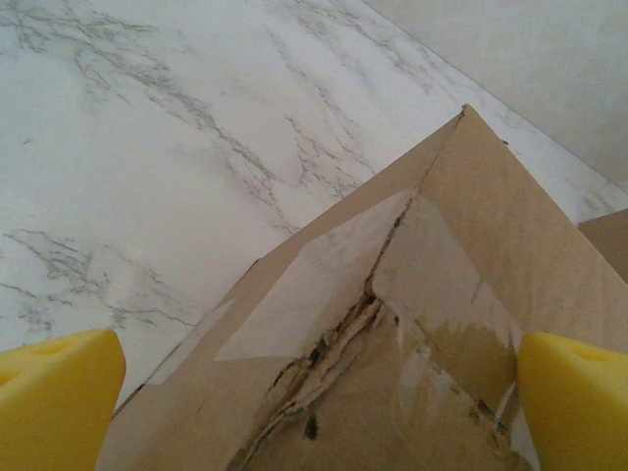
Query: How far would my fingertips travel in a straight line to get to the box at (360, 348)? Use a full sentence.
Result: Measured from the fingertips, the box at (360, 348) is 2.6cm away.
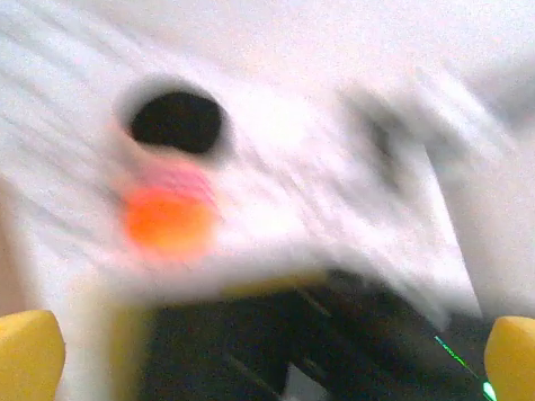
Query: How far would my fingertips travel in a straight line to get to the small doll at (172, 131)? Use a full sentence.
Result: Measured from the fingertips, the small doll at (172, 131) is 35.6cm away.
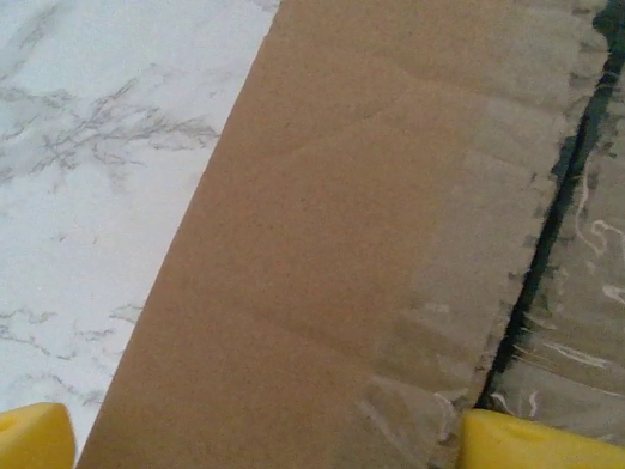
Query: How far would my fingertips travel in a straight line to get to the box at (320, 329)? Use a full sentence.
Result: Measured from the fingertips, the box at (320, 329) is 2.5cm away.
